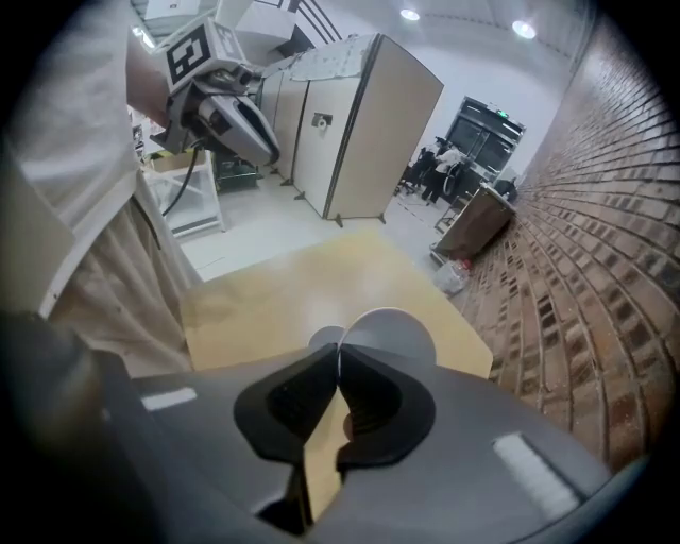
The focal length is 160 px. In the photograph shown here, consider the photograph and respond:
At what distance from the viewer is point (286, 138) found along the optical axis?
1886 millimetres

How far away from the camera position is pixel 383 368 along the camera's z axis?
7.2 centimetres

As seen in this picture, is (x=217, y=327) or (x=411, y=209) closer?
(x=217, y=327)

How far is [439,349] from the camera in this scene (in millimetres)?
330

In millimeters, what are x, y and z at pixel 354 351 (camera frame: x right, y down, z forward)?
(9, 55, 95)

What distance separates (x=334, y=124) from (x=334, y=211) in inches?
35.01

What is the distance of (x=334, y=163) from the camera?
1348mm

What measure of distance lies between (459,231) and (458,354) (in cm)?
158.6

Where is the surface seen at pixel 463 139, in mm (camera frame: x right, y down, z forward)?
(3281, -3334, 2949)

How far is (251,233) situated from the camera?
140.4 cm

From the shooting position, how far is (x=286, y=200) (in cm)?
190.2

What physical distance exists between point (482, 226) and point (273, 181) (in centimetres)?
272.5

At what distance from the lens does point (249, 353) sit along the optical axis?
0.764 feet

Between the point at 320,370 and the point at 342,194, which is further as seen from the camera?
the point at 342,194

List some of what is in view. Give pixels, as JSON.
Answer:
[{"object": "standing cup", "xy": [324, 341]}, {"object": "held cup", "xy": [387, 334]}]

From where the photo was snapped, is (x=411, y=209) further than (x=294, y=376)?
Yes

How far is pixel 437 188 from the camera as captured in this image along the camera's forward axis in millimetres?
3316

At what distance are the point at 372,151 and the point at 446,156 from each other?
9.188 feet
